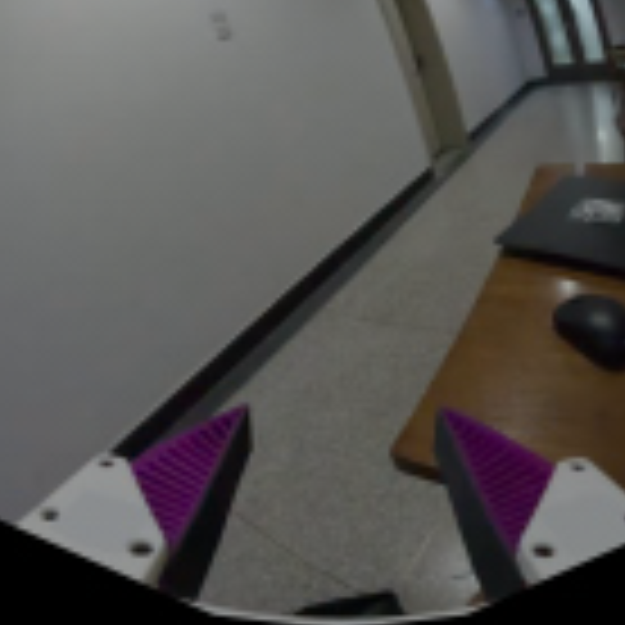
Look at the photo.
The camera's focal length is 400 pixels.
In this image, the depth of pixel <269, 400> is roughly 1.66 m.
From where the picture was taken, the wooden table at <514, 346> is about 0.37 m away.
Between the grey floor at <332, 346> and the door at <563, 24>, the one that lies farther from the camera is the door.
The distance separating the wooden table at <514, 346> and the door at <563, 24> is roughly 7.30 m.
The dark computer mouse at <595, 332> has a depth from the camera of 0.30 m.
